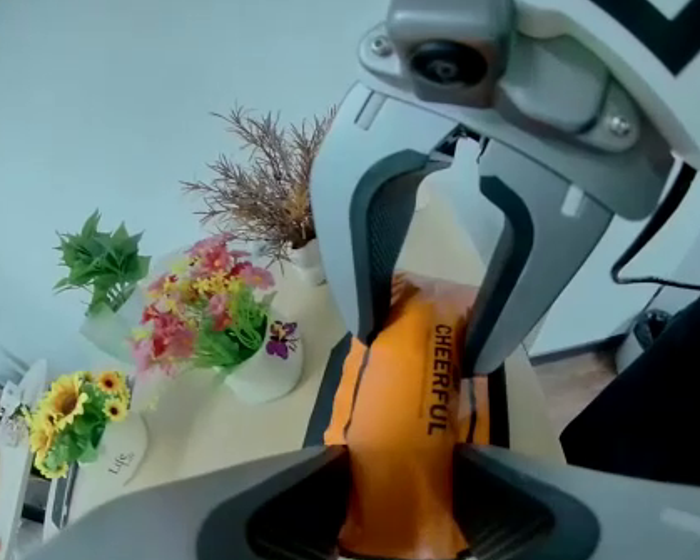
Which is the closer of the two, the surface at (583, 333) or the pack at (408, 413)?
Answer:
The pack at (408, 413)
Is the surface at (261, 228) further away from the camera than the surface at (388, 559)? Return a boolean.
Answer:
True
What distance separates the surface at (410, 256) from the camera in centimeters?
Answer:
Approx. 44.7 cm
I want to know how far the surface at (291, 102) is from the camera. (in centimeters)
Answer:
Approx. 63.6 cm
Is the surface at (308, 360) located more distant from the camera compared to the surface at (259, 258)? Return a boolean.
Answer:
False
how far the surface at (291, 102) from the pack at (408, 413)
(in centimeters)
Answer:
Approx. 78.6 cm
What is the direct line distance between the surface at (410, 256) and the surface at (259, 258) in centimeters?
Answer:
Approx. 32.4 cm
